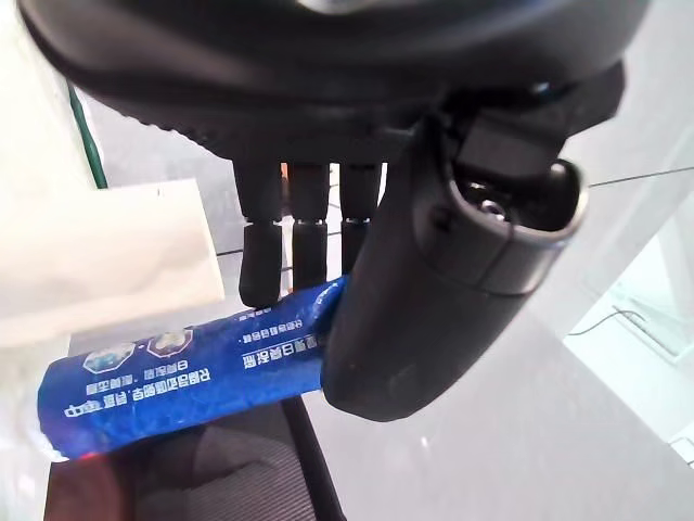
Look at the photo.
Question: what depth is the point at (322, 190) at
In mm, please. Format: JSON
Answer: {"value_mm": 134}

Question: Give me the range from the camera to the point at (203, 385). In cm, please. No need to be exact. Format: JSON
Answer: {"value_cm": 10}

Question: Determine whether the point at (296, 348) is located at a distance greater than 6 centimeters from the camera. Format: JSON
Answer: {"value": true}

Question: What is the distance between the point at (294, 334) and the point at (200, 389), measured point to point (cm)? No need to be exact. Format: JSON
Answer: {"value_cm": 3}

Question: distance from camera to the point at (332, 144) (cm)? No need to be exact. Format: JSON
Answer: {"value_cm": 8}

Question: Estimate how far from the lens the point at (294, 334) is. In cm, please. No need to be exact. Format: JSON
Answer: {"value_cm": 11}

